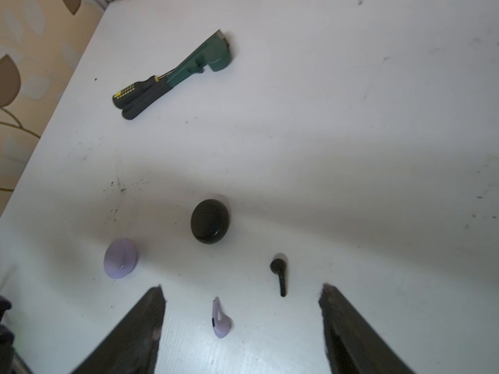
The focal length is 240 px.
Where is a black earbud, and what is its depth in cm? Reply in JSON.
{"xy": [279, 270], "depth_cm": 23.3}
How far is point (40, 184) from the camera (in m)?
0.486
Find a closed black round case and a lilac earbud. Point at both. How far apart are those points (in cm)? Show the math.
Closed black round case: pixel (210, 220), depth ≈ 27.3 cm
Lilac earbud: pixel (220, 320), depth ≈ 24.3 cm
Offset across the image ≈ 9.2 cm
Depth offset = 27.3 − 24.3 = 3.0 cm
Distance = √(offset across the image² + depth offset²) = √(9.2² + 3.0²) = 9.7 cm
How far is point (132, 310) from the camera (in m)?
0.076
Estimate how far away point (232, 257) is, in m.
0.267
